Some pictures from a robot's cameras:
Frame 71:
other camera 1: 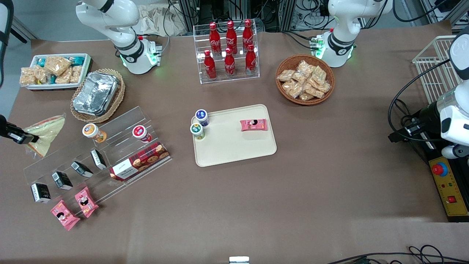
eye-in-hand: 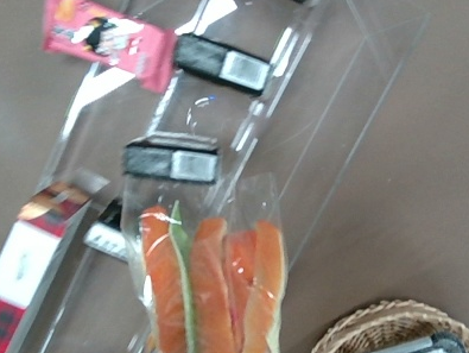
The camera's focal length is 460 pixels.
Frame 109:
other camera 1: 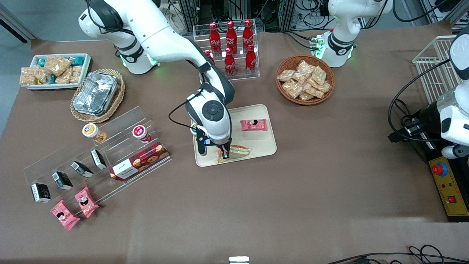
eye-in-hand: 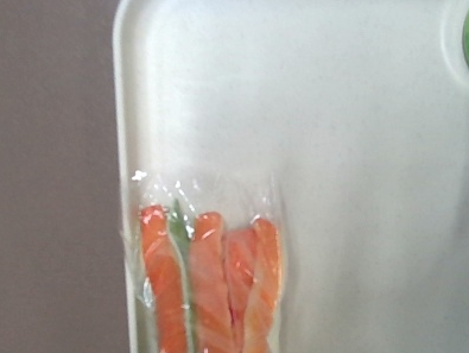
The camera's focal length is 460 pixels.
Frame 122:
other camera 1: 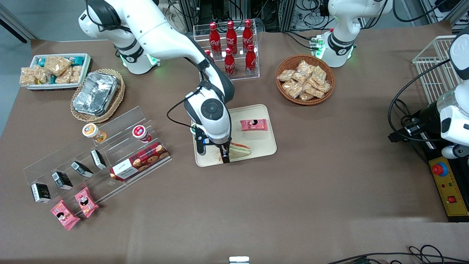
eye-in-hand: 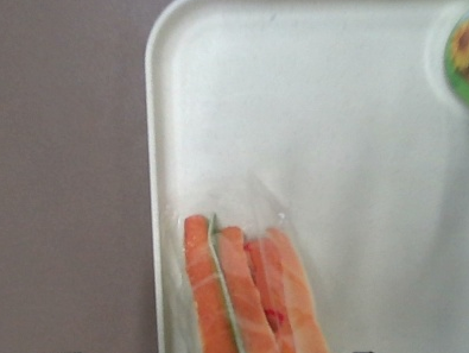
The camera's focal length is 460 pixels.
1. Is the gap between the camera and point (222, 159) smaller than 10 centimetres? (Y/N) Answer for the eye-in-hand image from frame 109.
N.
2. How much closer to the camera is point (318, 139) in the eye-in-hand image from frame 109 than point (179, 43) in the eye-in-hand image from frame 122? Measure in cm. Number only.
3.1
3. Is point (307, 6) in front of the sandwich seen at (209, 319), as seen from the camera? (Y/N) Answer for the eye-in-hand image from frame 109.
N.
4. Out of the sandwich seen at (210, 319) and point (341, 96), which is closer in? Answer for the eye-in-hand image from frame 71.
sandwich seen at (210, 319)
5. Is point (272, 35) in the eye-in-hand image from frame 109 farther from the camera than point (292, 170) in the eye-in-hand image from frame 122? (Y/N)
N.
